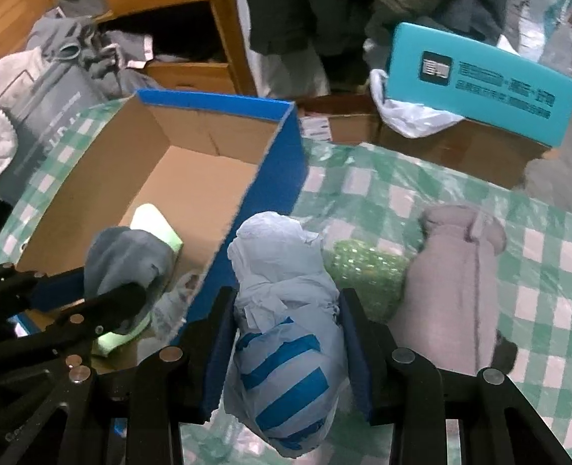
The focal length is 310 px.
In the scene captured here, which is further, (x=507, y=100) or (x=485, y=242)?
(x=507, y=100)

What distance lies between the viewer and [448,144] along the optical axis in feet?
1.70

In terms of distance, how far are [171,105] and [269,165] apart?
178 mm

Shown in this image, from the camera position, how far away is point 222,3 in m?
0.60

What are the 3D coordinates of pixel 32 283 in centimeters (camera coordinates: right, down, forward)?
(-13.9, 3.0, 12.7)

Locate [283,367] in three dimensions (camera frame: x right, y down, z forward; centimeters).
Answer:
(-0.1, 4.1, 8.8)

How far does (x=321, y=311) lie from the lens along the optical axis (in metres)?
0.10

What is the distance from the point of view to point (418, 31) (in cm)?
37.1

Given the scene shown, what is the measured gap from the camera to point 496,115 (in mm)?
406

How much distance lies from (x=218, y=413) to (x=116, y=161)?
0.32m

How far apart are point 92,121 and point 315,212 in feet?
1.61

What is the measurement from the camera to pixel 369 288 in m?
0.28

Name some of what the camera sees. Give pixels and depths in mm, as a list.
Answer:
- green sparkly sponge (365,266): 287 mm
- grey mitten (450,291): 236 mm
- box wall (269,190): 266 mm

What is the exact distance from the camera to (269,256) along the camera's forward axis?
111 millimetres

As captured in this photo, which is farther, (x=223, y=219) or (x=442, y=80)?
(x=442, y=80)

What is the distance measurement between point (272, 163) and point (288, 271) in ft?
0.54

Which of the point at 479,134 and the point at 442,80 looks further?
the point at 479,134

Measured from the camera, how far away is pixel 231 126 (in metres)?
0.33
